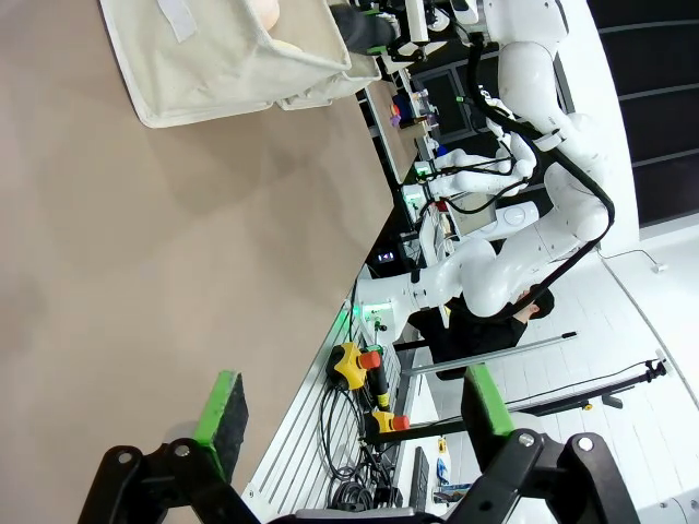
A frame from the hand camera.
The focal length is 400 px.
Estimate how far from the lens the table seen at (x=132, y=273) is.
roughly 26.2 centimetres
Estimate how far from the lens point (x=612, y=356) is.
roughly 270.4 centimetres
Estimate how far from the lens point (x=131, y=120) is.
roughly 28.5 centimetres
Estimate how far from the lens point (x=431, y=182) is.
roughly 208.2 centimetres
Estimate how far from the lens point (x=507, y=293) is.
roughly 90.0 centimetres
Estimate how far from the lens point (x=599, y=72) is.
roughly 333.3 centimetres
